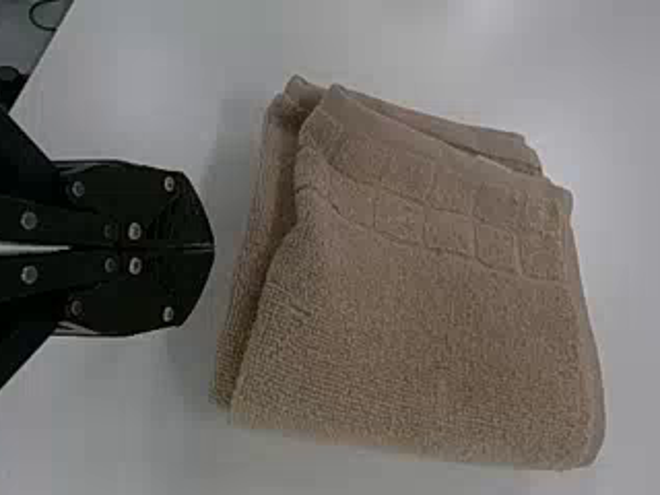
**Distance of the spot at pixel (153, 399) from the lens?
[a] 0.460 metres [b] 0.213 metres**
[b]

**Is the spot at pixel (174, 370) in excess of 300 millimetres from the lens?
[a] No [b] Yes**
[a]

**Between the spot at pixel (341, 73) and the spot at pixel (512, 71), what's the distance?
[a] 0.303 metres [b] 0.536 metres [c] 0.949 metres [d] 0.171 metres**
[d]

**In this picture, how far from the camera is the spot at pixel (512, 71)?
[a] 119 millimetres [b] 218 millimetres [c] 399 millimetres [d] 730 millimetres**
[c]

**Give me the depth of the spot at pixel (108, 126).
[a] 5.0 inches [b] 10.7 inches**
[b]

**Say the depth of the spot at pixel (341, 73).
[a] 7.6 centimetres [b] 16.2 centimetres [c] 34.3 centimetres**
[c]

